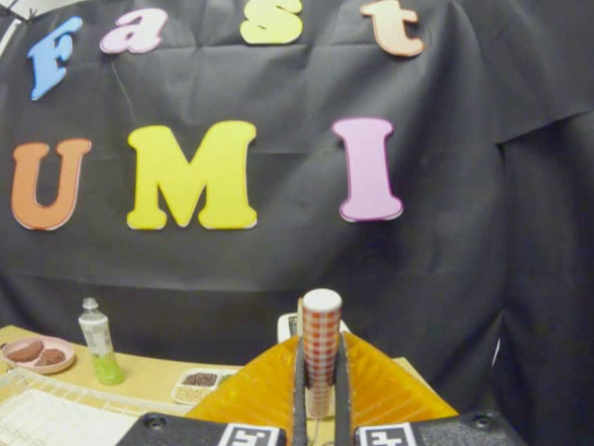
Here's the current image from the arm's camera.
Question: Answer this for the image: the point at (455,169) closer to the camera than the wooden table at (142,374)?
Answer: No.

Question: How far does the camera sit from the point at (531,278)? Give it in inches.
Answer: The point at (531,278) is at a depth of 26 in.

Question: what is distance between the wooden table at (142,374) and the point at (455,169)
Give it in inches.
Answer: From the wooden table at (142,374) to the point at (455,169) it is 39 in.

Question: what's the real distance the point at (528,98) to the point at (472,266)
Give it in inches.
Answer: The distance from the point at (528,98) to the point at (472,266) is 22 in.

Question: Say how far the point at (478,43) is from the point at (531,278). Give it in inches.
Answer: The vector from the point at (478,43) to the point at (531,278) has a length of 34 in.

